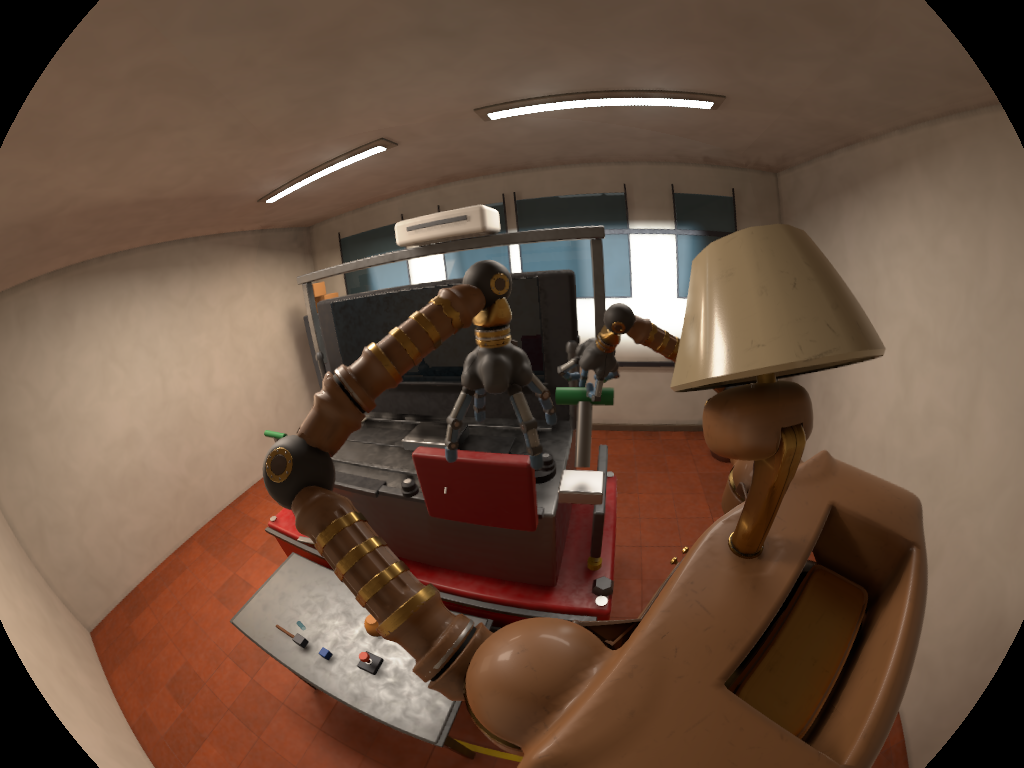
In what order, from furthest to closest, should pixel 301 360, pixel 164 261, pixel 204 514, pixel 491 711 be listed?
pixel 301 360, pixel 204 514, pixel 164 261, pixel 491 711

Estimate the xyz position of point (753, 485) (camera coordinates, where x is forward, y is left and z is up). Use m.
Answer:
(0.259, -0.232, -0.097)

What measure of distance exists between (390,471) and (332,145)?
7.274ft

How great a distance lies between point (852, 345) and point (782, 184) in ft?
13.846

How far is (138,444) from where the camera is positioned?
6.269 feet

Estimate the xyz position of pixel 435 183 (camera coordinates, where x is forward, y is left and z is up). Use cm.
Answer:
(348.4, 90.8, 238.1)

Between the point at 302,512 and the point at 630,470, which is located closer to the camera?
the point at 302,512

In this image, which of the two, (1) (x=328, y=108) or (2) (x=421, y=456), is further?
(1) (x=328, y=108)

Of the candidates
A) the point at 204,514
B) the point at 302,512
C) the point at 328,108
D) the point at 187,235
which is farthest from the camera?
the point at 204,514

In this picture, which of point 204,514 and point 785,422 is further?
point 204,514

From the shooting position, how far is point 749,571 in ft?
0.809

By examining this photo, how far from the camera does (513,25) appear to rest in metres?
0.825

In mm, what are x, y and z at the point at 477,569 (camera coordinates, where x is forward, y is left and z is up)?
(1422, 161, -867)

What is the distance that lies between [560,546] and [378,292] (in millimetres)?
1697

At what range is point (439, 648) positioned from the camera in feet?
0.913

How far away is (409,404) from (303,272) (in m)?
3.767

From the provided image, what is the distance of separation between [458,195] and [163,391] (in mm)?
4091

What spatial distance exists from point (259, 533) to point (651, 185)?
557.2 cm

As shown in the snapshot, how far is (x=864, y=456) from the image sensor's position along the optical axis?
1.559 meters

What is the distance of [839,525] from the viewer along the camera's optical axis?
272 millimetres

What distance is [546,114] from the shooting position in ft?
5.983

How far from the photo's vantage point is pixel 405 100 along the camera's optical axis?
1.390 meters

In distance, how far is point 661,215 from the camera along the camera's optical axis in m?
3.118
